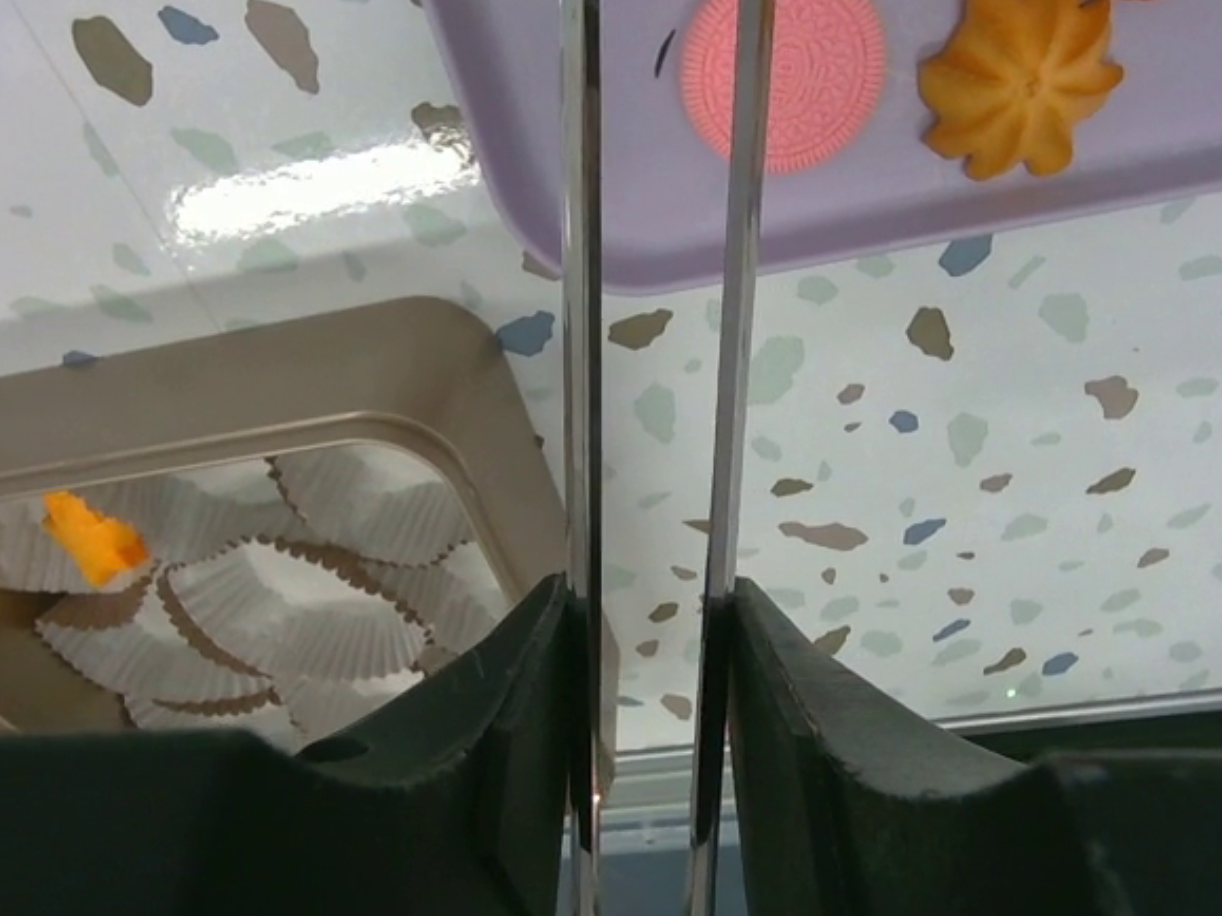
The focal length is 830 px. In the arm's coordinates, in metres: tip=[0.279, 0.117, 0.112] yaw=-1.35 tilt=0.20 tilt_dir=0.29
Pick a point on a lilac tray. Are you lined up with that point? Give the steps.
Lilac tray: at (1212, 108)
Going straight down, the gripper lands at: (659, 324)
Gap right in the picture ≈ 0.129 m
Gap up in the picture ≈ 0.058 m
Picture right, in the arm's axes = (cos(yaw), sin(yaw)) = (cos(-1.35), sin(-1.35)) = (0.219, -0.976)
Picture up, in the arm's axes = (-sin(yaw), cos(yaw)) = (0.976, 0.219)
Move = gap right × picture right + gap up × picture up = 0.129 × (0.219, -0.976) + 0.058 × (0.976, 0.219) = (0.085, -0.113) m
Goal = tip + move = (0.279, 0.117) + (0.085, -0.113) = (0.364, 0.004) m
Distance to move = √(0.085² + (-0.113)²) = 0.141 m
Lined up (within 0.02 m)? 0.141 ≥ 0.02, so no
